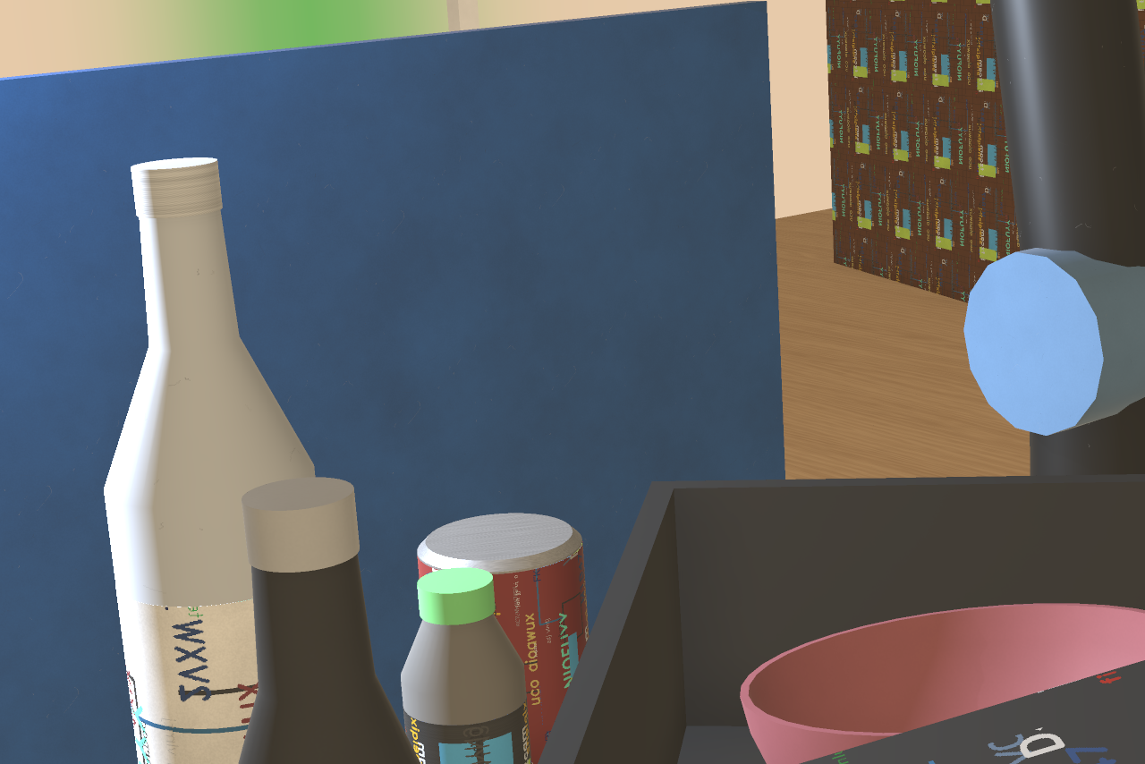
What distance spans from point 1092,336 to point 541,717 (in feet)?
0.976

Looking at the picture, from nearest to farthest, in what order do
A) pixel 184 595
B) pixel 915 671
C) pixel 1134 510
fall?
pixel 184 595 → pixel 915 671 → pixel 1134 510

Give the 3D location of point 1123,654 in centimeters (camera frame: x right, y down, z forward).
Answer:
(20.3, 10.0, 70.2)

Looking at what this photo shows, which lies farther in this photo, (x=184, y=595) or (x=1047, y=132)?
(x=1047, y=132)

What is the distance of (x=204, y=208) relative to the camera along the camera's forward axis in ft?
2.178

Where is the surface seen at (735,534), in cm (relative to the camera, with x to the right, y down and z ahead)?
(7.5, 7.0, 87.2)

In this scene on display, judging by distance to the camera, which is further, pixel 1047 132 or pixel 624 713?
pixel 1047 132

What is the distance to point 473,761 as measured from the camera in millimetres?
745

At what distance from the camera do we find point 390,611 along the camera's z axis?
1.214m

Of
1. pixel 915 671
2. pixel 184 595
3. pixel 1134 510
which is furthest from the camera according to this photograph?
pixel 1134 510

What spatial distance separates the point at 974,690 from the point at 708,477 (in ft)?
2.055

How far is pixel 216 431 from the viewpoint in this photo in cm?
66.6

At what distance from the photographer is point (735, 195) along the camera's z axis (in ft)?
4.360

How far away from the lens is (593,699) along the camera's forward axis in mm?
643

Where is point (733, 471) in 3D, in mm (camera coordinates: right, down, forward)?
(115, 64, 1368)

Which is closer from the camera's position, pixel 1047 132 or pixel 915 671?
pixel 915 671

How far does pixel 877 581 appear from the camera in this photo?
0.867 metres

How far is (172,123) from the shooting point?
3.533ft

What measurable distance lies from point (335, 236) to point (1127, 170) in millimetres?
484

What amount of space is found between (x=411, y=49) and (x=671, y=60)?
20.2 cm

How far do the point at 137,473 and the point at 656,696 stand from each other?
0.246 m

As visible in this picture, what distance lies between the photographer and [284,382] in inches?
45.06

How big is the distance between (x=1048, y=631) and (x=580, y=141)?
603mm
